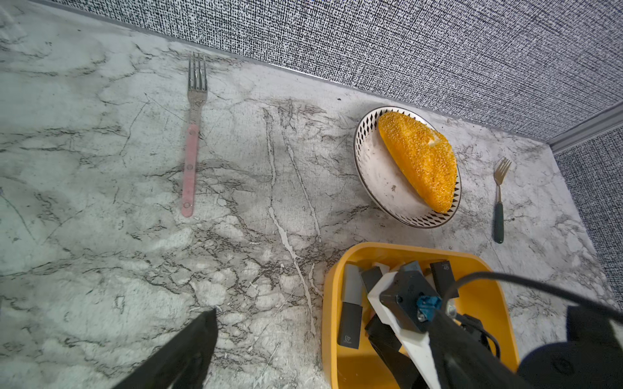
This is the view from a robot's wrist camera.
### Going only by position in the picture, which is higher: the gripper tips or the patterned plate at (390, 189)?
the patterned plate at (390, 189)

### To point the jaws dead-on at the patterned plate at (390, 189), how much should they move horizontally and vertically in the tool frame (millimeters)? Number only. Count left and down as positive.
(-116, 59)

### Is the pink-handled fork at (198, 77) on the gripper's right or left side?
left

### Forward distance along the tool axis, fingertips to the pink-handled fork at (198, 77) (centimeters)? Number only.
28.7

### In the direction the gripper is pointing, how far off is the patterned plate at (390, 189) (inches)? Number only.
10.1

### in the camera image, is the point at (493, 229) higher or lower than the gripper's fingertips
higher

